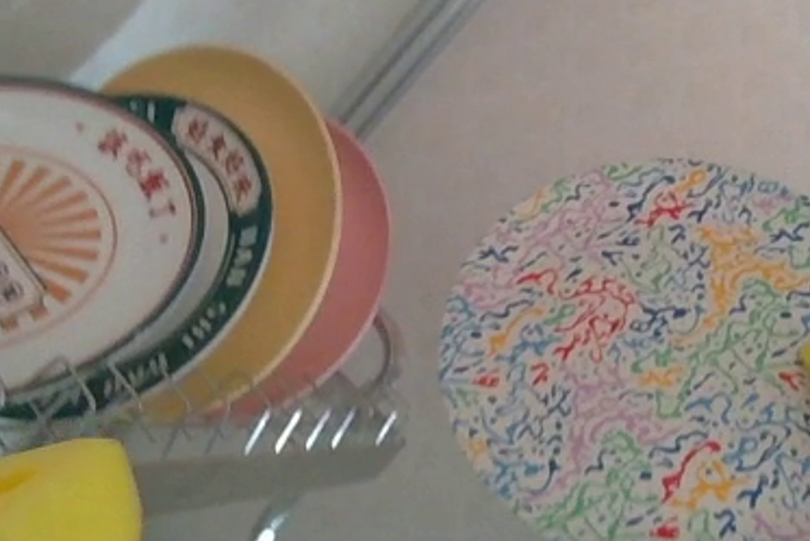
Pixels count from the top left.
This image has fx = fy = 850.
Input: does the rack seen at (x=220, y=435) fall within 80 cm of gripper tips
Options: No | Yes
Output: Yes
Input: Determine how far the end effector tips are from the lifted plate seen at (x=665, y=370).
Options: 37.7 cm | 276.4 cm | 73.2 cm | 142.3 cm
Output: 37.7 cm
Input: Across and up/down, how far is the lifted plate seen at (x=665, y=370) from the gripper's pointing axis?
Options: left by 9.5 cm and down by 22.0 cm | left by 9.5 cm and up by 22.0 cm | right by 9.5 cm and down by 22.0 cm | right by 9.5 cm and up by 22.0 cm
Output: right by 9.5 cm and down by 22.0 cm
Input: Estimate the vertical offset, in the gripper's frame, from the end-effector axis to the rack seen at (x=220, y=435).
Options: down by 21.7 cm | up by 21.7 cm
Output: down by 21.7 cm
